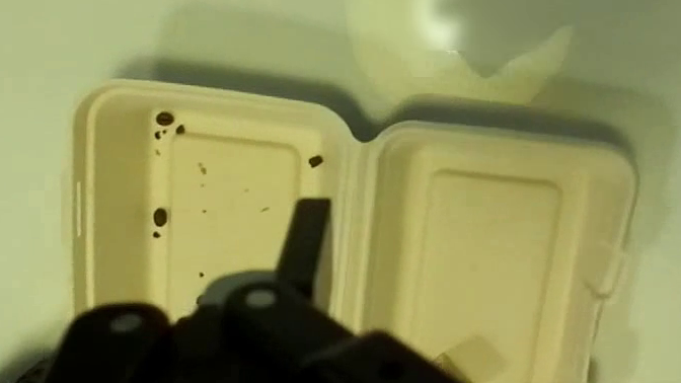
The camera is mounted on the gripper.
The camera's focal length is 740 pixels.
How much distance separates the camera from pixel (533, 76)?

0.406 m

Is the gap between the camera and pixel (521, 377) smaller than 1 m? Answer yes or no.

Yes

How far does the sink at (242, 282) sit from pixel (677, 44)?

Not found

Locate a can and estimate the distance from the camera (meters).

Not found

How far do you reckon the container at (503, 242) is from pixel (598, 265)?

0.056 m

